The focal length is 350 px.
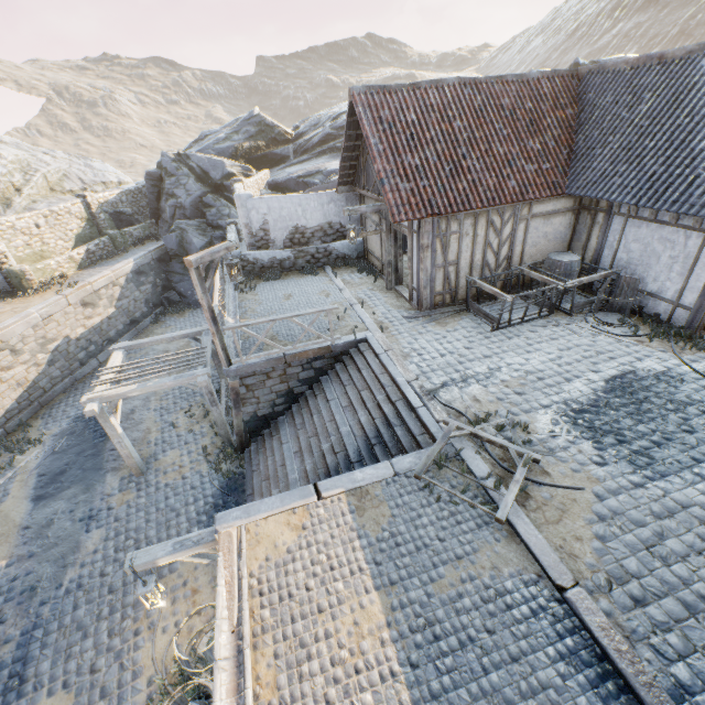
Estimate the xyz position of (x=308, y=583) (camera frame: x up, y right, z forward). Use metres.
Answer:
(-3.18, -0.60, 4.86)

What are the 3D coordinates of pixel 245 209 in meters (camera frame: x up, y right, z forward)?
(5.81, -4.38, 14.36)

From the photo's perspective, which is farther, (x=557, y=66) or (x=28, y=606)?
(x=557, y=66)

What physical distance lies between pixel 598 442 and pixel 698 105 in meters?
8.34

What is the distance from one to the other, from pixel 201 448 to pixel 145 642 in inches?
206

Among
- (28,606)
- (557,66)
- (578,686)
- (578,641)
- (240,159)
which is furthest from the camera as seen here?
(557,66)

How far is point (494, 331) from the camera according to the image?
9.80m

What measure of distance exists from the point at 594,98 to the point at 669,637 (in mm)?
13325

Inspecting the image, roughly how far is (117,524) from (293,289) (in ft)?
30.3

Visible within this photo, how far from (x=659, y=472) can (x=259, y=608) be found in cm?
651

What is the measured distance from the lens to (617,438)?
6406 millimetres

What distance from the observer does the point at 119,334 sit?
18.1 metres

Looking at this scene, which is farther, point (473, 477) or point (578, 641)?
point (473, 477)

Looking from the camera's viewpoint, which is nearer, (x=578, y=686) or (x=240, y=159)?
(x=578, y=686)

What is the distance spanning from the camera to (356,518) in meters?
5.60

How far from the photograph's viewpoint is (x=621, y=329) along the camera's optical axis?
9359 millimetres

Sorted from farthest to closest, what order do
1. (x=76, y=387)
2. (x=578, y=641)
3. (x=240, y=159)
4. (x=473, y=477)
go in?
(x=240, y=159) > (x=76, y=387) > (x=473, y=477) > (x=578, y=641)

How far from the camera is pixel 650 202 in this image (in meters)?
8.20

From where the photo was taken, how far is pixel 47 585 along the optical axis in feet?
27.4

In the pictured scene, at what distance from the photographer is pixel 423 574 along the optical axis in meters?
4.83

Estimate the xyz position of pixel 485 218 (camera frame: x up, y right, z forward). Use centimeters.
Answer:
(382, 379, 1007)

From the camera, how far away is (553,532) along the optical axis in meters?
5.11

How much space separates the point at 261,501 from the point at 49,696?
18.9 ft
